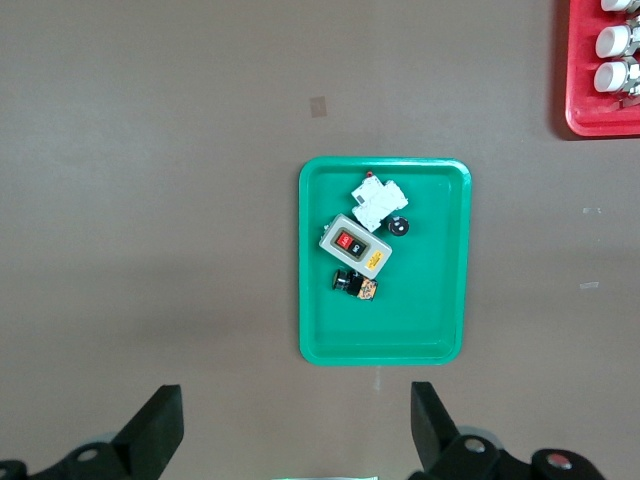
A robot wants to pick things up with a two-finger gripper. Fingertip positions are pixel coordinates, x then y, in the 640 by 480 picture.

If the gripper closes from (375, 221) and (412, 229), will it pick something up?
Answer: Yes

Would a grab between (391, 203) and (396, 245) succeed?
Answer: Yes

